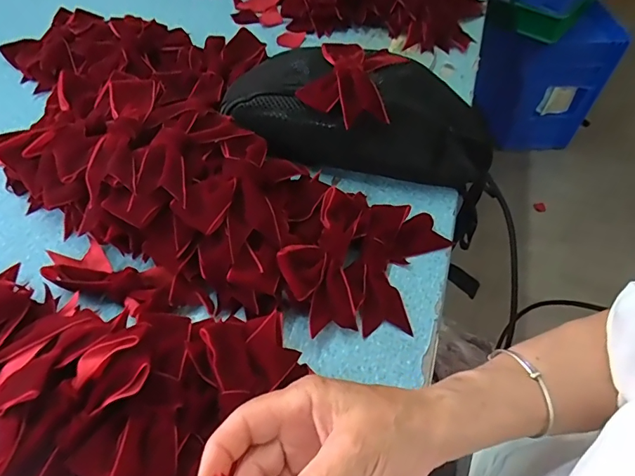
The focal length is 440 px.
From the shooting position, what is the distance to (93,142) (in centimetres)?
36.8

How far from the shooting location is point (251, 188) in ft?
1.161

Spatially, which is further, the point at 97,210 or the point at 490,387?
the point at 97,210

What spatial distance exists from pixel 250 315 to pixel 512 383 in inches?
7.79

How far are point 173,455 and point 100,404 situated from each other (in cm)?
5.5

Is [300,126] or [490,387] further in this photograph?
[300,126]

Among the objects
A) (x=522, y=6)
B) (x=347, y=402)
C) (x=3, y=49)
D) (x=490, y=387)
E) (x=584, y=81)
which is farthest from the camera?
(x=584, y=81)

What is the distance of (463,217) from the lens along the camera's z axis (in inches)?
19.18

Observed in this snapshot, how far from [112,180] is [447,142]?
0.298 meters

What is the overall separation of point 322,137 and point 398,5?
29.0cm

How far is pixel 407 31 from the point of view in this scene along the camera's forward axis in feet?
1.956

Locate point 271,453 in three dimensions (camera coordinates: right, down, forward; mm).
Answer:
(-25, 120, 245)

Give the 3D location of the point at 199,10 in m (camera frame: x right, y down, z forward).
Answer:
(-0.176, -0.338, 0.656)

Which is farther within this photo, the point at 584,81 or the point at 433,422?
the point at 584,81

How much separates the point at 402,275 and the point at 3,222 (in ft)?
1.241

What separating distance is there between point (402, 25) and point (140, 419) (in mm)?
572

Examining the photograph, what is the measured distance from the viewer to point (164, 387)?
11.43 inches

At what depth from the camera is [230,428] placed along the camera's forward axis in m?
0.238

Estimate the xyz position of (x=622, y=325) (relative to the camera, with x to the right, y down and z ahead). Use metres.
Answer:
(0.199, 0.057, 0.288)

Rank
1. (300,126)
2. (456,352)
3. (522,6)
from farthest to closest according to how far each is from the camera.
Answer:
(522,6), (456,352), (300,126)

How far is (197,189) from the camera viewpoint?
1.149 ft

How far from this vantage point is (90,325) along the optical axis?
0.986 feet

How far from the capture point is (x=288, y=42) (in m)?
0.599
